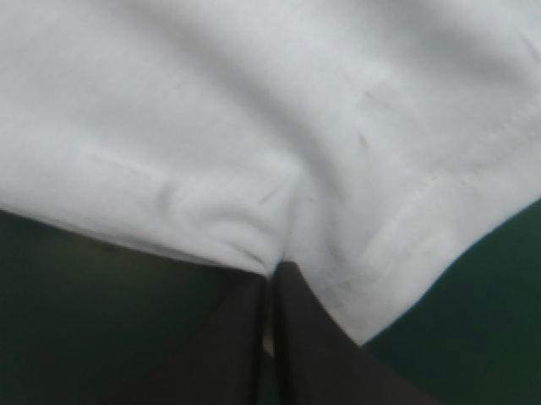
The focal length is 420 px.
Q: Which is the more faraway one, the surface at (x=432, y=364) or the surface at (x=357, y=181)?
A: The surface at (x=432, y=364) is deeper.
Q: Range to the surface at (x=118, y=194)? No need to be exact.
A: The camera is 94 millimeters from the surface at (x=118, y=194).
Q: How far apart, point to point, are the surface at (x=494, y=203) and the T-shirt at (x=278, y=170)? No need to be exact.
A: About 60 millimeters, straight-line.
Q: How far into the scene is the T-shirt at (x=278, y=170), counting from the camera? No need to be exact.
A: Maybe 103 millimeters.
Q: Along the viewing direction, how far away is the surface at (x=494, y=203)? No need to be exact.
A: Depth: 113 millimeters.
